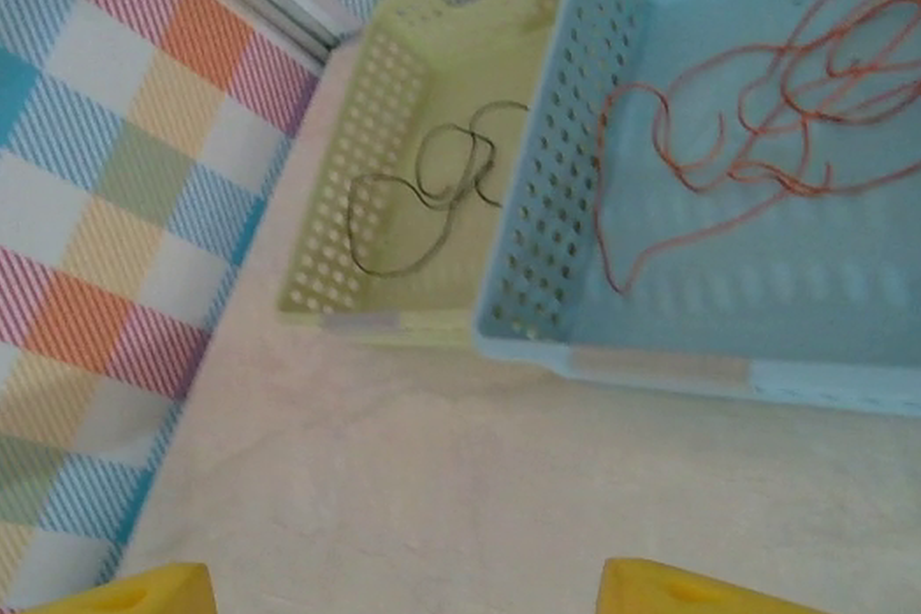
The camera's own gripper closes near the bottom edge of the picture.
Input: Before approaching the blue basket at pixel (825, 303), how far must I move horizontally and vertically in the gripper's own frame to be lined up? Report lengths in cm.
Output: right: 20.2, down: 5.6
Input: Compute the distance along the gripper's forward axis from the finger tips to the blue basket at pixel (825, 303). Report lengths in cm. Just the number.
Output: 23.1
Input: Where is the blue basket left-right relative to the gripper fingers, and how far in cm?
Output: right: 20.2
